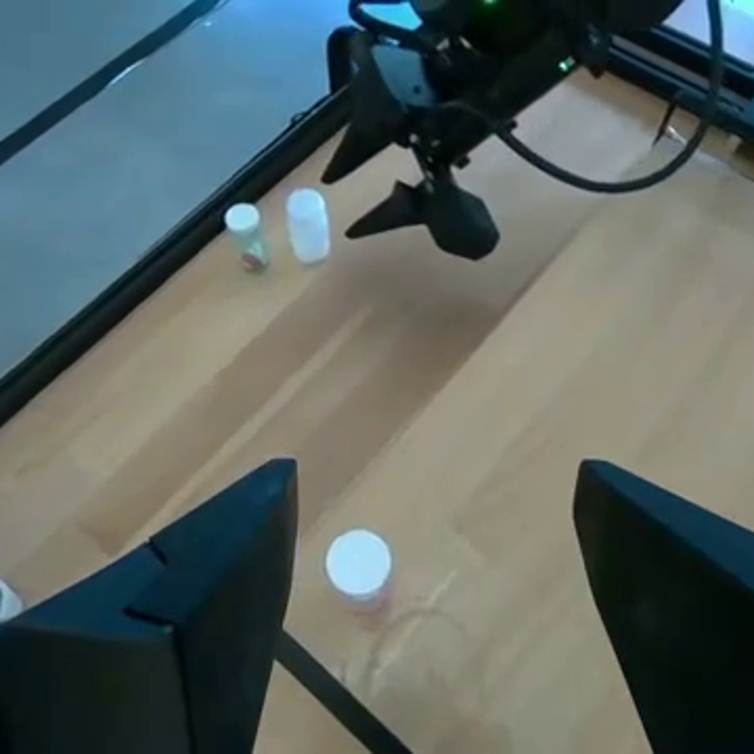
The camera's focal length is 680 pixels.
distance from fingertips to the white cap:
173mm
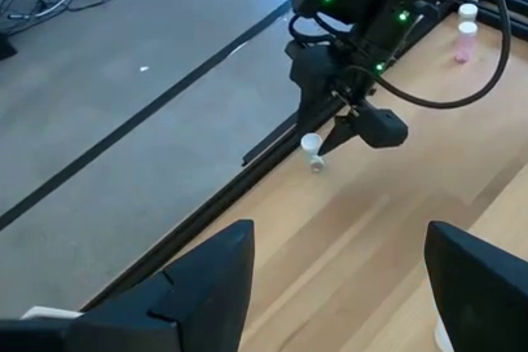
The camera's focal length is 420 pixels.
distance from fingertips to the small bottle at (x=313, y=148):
447mm
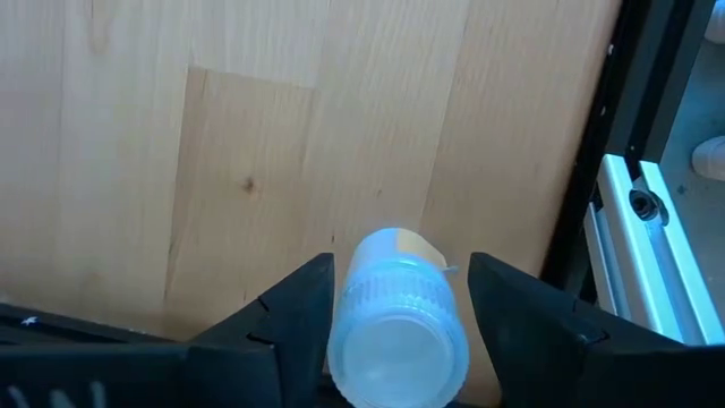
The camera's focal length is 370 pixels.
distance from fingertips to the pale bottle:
32mm
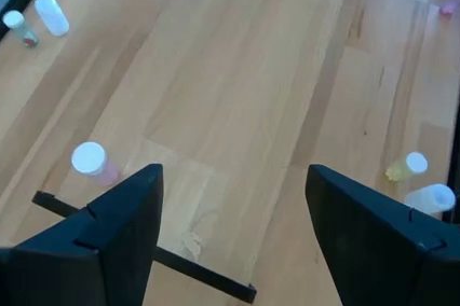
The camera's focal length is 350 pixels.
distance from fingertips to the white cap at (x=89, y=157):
199mm
